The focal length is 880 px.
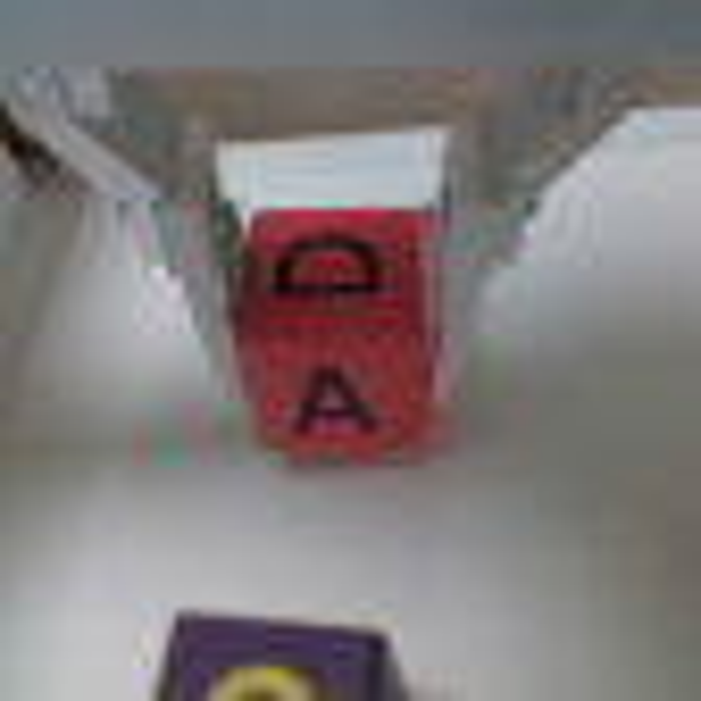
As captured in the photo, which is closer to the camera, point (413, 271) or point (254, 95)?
point (413, 271)

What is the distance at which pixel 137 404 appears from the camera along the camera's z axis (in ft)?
0.707

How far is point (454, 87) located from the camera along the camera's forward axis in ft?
1.168

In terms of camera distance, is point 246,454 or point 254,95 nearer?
point 246,454

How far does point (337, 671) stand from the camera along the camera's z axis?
138 millimetres

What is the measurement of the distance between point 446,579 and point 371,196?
11.4 cm

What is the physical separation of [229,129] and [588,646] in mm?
278

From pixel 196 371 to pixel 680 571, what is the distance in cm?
11.9

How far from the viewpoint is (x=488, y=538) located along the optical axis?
0.182m

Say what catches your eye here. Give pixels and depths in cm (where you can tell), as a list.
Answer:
- pink block (337,346)
- purple block (262,663): 14.1 cm

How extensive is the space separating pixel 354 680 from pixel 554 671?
0.047m

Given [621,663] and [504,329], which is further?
[504,329]

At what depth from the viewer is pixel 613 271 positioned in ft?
0.722

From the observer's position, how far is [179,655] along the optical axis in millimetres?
144

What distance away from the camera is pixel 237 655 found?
142 millimetres

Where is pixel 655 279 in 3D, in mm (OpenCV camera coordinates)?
(73, -18, 216)

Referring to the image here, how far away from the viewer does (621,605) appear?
0.558ft

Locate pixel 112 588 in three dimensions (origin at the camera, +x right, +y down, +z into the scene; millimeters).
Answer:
(-52, 50, 187)
